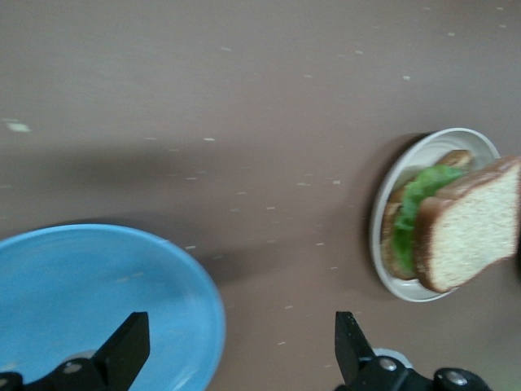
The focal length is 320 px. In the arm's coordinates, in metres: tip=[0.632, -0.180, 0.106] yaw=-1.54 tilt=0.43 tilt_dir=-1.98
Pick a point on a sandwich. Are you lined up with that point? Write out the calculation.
Sandwich: at (468, 224)
Where the gripper would land: (198, 240)
Offset right in the image ≈ 0.230 m
Offset up in the image ≈ 0.002 m
Image right, in the arm's axes = (cos(yaw), sin(yaw)) = (cos(-1.54), sin(-1.54)) = (0.031, -1.000)
Image up, in the arm's axes = (-sin(yaw), cos(yaw)) = (1.000, 0.031)
Move = offset right × image right + offset up × image up = 0.230 × (0.031, -1.000) + 0.002 × (1.000, 0.031) = (0.009, -0.230) m
Goal = tip + move = (0.632, -0.180) + (0.009, -0.230) = (0.641, -0.410) m
Length of the move = √(0.009² + (-0.230)²) = 0.230 m
Lined up (within 0.02 m)? 0.230 ≥ 0.02, so no
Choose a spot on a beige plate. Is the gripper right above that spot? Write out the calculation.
Beige plate: at (389, 189)
Where the gripper would land: (198, 240)
Offset right in the image ≈ 0.188 m
Offset up in the image ≈ 0.027 m
Image right, in the arm's axes = (cos(yaw), sin(yaw)) = (cos(-1.54), sin(-1.54)) = (0.031, -1.000)
Image up, in the arm's axes = (-sin(yaw), cos(yaw)) = (1.000, 0.031)
Move = offset right × image right + offset up × image up = 0.188 × (0.031, -1.000) + 0.027 × (1.000, 0.031) = (0.033, -0.187) m
Goal = tip + move = (0.632, -0.180) + (0.033, -0.187) = (0.665, -0.367) m
Length of the move = √(0.033² + (-0.187)²) = 0.190 m
Lined up (within 0.02 m)? 0.190 ≥ 0.02, so no
